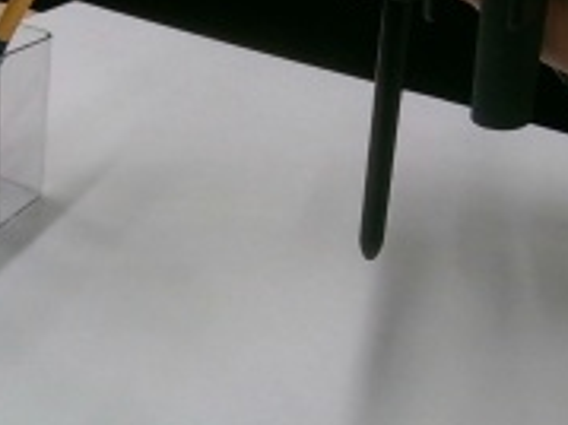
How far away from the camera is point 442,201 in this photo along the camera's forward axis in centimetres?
43.3

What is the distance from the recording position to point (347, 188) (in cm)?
42.0

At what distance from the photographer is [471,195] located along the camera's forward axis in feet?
1.478

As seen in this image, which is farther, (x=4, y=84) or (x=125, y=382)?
(x=4, y=84)

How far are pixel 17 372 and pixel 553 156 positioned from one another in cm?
43.2

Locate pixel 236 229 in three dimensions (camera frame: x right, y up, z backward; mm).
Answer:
(-25, -9, -354)

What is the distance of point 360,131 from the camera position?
0.501 meters

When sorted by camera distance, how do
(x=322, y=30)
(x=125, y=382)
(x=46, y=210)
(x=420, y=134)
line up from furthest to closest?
(x=322, y=30) > (x=420, y=134) > (x=46, y=210) > (x=125, y=382)

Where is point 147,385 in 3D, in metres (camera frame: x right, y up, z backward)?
(-0.051, -0.064, -0.249)

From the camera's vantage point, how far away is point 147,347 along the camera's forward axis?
0.266 m

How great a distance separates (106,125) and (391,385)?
244 mm

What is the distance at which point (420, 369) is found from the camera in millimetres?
293

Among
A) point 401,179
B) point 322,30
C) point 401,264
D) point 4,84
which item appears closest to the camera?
point 4,84

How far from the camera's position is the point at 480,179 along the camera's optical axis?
18.62 inches

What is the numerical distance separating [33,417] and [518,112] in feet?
0.710

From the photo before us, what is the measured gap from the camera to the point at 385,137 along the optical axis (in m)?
0.199

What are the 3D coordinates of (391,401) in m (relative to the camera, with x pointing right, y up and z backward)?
(0.041, -0.073, -0.273)

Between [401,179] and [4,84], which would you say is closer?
[4,84]

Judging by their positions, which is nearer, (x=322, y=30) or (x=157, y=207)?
(x=157, y=207)

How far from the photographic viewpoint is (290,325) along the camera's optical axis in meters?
0.299

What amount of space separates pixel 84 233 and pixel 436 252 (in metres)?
0.185

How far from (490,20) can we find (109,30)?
0.399m

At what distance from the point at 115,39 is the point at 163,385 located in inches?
15.41
